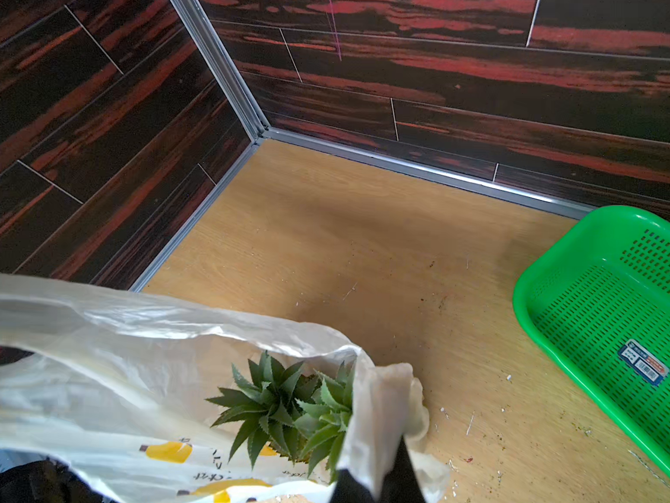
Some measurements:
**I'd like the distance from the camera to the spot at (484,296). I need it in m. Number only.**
0.48

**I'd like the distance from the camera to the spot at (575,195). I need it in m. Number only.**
0.51

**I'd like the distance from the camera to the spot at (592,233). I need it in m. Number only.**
0.41

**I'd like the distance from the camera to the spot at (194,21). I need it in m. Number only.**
0.67

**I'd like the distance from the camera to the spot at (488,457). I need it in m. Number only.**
0.38

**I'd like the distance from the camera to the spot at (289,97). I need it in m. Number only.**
0.74

